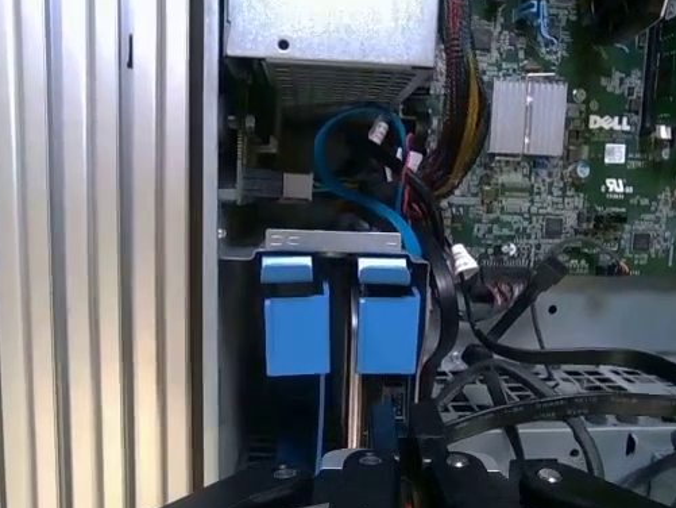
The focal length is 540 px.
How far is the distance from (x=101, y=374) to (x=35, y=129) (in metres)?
0.150

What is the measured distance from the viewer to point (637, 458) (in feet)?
0.810

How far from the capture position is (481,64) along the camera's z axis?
30.1cm

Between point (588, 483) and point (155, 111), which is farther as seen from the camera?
point (155, 111)

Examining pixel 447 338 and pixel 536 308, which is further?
pixel 536 308

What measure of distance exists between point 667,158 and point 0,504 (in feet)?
1.502

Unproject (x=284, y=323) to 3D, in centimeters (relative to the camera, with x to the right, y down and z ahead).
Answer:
(-1.7, 2.2, 17.3)

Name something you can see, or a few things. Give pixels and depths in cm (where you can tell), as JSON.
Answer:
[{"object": "grey drive cage", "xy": [331, 241], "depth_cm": 17.1}, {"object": "blue cable", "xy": [321, 157]}]

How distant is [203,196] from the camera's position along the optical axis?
0.156 metres

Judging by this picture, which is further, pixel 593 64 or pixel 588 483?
pixel 593 64

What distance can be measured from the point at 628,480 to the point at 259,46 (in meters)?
0.246

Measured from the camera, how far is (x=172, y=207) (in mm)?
323

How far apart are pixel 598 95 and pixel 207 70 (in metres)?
0.249

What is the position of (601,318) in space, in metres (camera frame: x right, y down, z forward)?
(0.170, 0.041, 0.337)

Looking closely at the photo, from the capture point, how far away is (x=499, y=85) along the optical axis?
294 mm

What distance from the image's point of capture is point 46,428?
1.084 feet

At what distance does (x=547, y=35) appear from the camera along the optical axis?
0.285 meters

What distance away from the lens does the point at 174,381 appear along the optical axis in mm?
333
